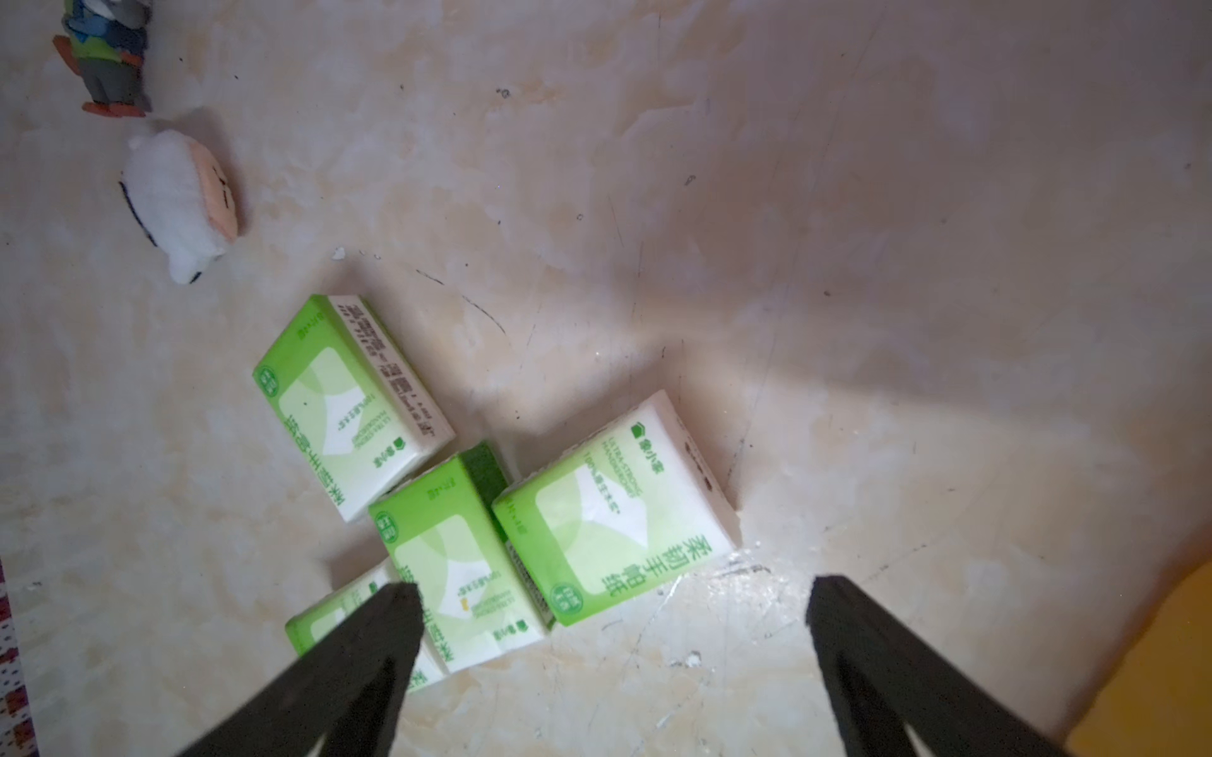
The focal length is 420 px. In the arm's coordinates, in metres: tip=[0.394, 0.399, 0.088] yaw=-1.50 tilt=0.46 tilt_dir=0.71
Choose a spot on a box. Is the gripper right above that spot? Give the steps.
Box: at (616, 518)
Spot straight below the gripper: (647, 526)
Offset right in the picture ≈ -0.010 m
Offset up in the picture ≈ 0.001 m
Picture right, in the arm's axes = (cos(yaw), sin(yaw)) = (cos(-1.50), sin(-1.50)) = (0.071, -0.997)
Picture up, in the arm's axes = (-sin(yaw), cos(yaw)) = (0.997, 0.071)
Move = offset right · picture right + offset up · picture up = -0.010 · (0.071, -0.997) + 0.001 · (0.997, 0.071) = (0.000, 0.010) m
New position = tip + move = (0.394, 0.399) + (0.000, 0.010) = (0.394, 0.409) m
Distance to move = √(0.000² + 0.010²) = 0.010 m
Lined up (within 0.02 m)? 0.010 < 0.02, so yes
